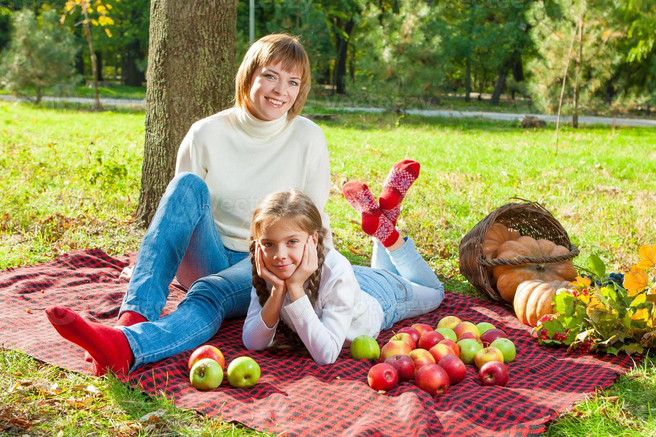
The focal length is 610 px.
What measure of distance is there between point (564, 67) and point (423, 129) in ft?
15.0

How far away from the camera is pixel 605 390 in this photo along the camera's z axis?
2879mm

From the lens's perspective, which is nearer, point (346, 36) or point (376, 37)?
point (376, 37)

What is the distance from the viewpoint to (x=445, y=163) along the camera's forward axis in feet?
31.3

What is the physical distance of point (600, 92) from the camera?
21250 millimetres

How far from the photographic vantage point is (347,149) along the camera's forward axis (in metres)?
10.9

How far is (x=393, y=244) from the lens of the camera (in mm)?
3891

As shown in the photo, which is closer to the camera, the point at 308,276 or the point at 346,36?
the point at 308,276

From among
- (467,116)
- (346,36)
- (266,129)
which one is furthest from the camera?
(346,36)

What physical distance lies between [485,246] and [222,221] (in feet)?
6.17

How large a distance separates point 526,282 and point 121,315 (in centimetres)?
244

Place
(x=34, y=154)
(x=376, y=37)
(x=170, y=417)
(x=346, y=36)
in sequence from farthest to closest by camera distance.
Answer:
(x=346, y=36), (x=376, y=37), (x=34, y=154), (x=170, y=417)

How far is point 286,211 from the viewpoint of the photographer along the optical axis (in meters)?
2.80

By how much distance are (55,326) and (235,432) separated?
829 mm

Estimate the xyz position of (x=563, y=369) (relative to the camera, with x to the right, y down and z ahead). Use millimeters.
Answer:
(1210, 777, 3123)

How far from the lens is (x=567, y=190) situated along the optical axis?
7387 millimetres

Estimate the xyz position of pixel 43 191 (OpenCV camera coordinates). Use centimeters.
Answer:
(-288, -28, 614)

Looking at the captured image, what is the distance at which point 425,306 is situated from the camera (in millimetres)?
3855

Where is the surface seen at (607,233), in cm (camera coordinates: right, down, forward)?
(255, 14, 554)

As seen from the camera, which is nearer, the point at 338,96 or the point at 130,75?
the point at 338,96

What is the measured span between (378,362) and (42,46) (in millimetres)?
19559

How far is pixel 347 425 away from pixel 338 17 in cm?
2583

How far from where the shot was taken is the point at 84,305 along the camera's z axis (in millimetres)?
3801
